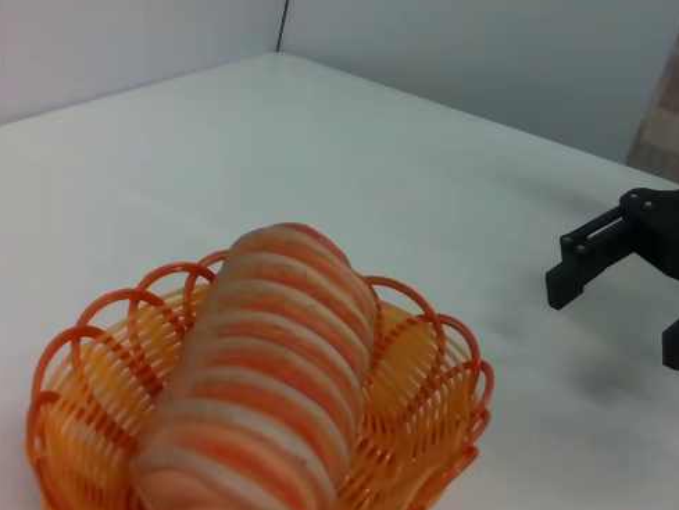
Input: Point column 34, row 494 — depth in centimeters?
Output: roughly 27 centimeters
Input: Figure out whether point column 111, row 99 or point column 564, row 328 is nearer the camera.
Output: point column 564, row 328
Input: Estimate depth: point column 311, row 113. Report lengths in centimeters.
Output: roughly 69 centimeters
Input: Verify: point column 446, row 496 has smaller depth from the camera than point column 445, row 43.
Output: yes
Input: In three-dimensional space, how far apart are point column 34, row 494 and point column 446, row 496 in centimeters?
Output: roughly 14 centimeters
Input: How far does point column 329, row 97 lie from the point of view of this shot in centimeters?
Output: roughly 74 centimeters
Input: For the log: distance between point column 329, row 97 and point column 311, row 113 in centimeters?
Output: roughly 6 centimeters
